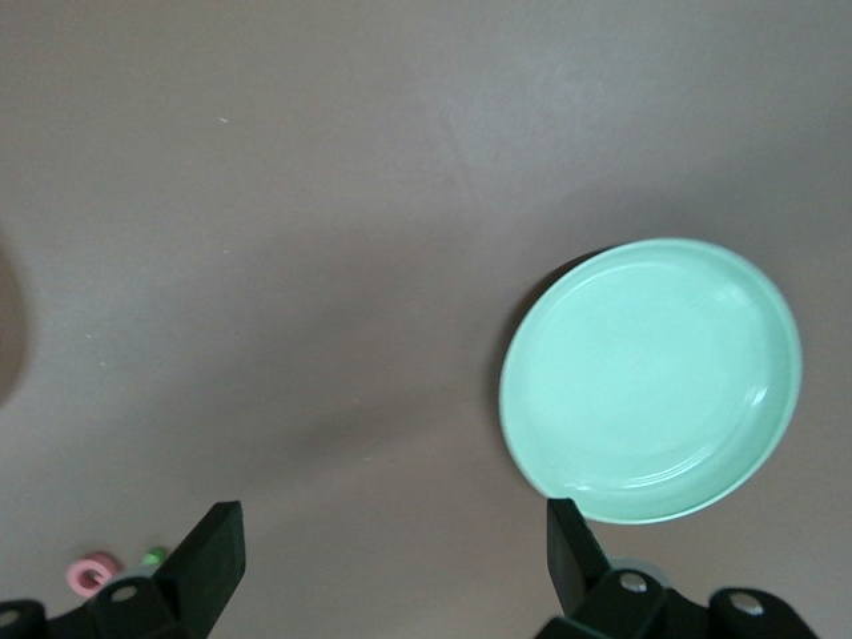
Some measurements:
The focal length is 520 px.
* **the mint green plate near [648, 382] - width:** 8 in.
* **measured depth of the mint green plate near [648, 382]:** 14 in.
